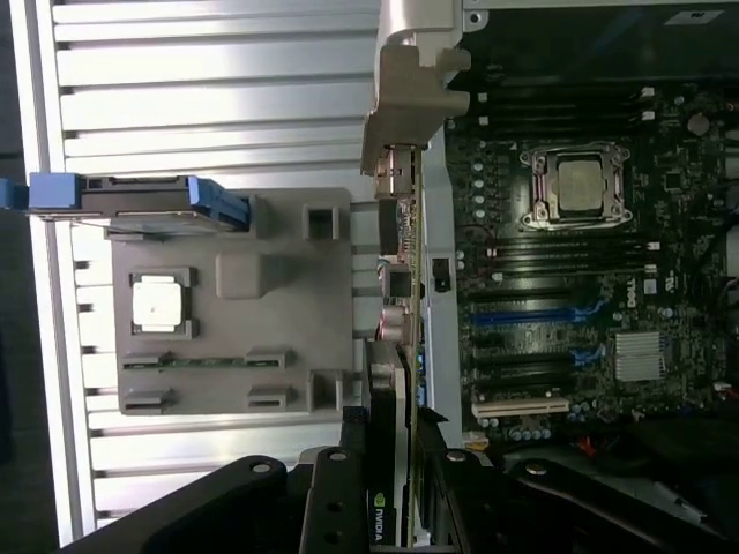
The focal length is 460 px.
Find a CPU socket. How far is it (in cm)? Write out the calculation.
Pixel: (575, 179)
Edge pixels: (532, 189), (623, 184)
Size in pixels = sqrt((623 - 532)**2 + (189 - 184)**2) = 91 px
True size ~ 8.4 cm
Distance = focal length * true size / size in pixels = 460 * 8.4 / 91 = 42.5 cm
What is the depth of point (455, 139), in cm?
40.6
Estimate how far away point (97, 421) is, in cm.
43.2
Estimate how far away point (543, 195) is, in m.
0.406
